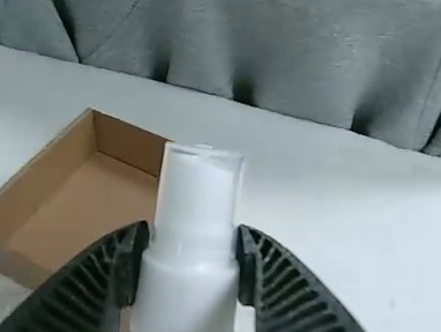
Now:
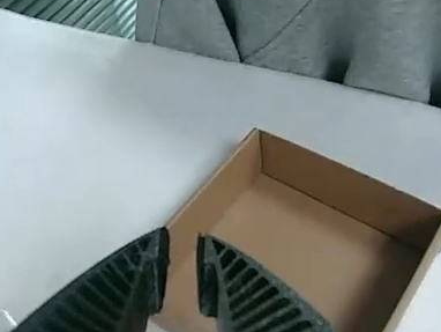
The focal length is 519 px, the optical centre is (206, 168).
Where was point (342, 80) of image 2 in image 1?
[165, 79]
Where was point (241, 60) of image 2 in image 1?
[80, 61]
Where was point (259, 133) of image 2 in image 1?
[92, 112]
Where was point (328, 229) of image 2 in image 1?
[147, 193]
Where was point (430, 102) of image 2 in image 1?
[233, 98]
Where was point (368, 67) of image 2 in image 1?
[184, 68]
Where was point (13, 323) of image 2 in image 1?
out of view
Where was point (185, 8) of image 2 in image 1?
[26, 11]
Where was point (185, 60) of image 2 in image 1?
[27, 59]
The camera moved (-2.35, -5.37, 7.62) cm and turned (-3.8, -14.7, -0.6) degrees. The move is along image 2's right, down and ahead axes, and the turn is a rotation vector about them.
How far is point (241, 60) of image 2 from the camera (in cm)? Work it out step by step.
Same point in image 1: (80, 61)
Lens distortion: small
Corrected for the turn = (80, 61) rotated by (3.8, 14.7, 0.6) degrees = (216, 27)
Shift in y = 27 - 60 = -33 px
Pixels from centre = 27 - 168 = -141 px
Depth = (focal length * move down - pixels from centre * move ahead) / shift = (519 * (-5.37) - (-141) * 7.62) / (-33) = (-2787.03 - (-1074.42)) / (-33) = -1712.61 / (-33) = 51.9 cm
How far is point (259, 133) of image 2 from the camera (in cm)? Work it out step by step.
Same point in image 1: (92, 112)
Lens distortion: small
Corrected for the turn = (92, 112) rotated by (3.8, 14.7, 0.6) degrees = (227, 78)
Shift in y = 78 - 133 = -55 px
Pixels from centre = 78 - 168 = -90 px
Depth = (focal length * move down - pixels from centre * move ahead) / shift = (519 * (-5.37) - (-90) * 7.62) / (-55) = (-2787.03 - (-685.8)) / (-55) = -2101.23 / (-55) = 38.2 cm
